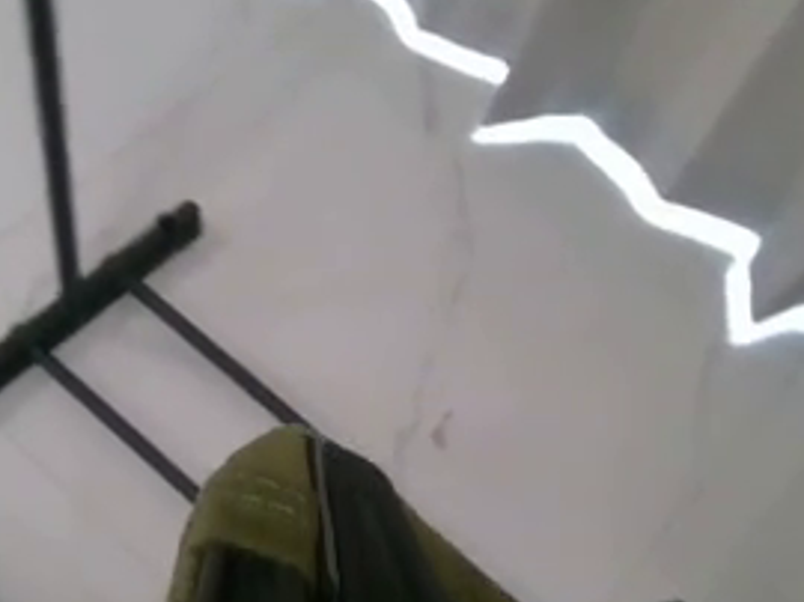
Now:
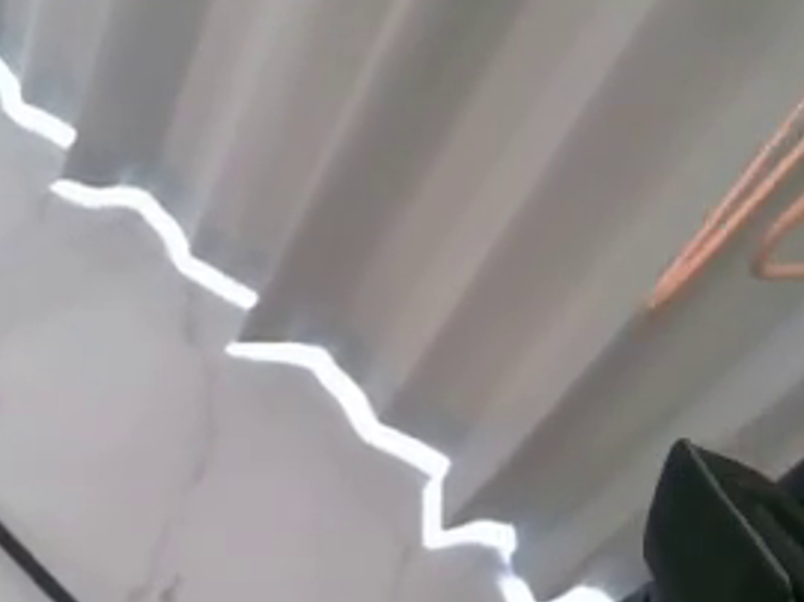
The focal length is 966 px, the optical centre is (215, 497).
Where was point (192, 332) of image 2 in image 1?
[431, 121]
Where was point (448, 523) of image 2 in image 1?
[761, 312]
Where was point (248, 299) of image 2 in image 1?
[497, 71]
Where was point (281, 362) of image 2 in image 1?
[537, 141]
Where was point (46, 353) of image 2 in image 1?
[272, 173]
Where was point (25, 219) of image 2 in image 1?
[228, 18]
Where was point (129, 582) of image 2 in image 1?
[395, 424]
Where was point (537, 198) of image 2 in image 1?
out of view
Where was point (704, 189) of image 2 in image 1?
out of view
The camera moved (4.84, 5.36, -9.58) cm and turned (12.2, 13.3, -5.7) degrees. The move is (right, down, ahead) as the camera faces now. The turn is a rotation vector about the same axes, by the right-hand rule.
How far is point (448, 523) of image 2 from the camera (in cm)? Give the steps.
Match in image 1: (761, 312)
Lens distortion: too large to triangulate
Depth by eye ~ 141.3 cm
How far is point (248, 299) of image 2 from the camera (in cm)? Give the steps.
Match in image 1: (497, 71)
Lens distortion: small
With the camera's turn undone = (497, 71) rotated by (-12.2, -13.3, 5.7) degrees = (282, 327)
Disparity in x = 282 - 248 = 34 px
Pixels from centre = 282 - 215 = 67 px
Depth = (focal length * move right - pixels from centre * move ahead) / disparity = (966 * 4.84 - 67 * (-9.58)) / 34 = (4675.44 - (-641.86)) / 34 = 5317.3 / 34 = 156.4 cm
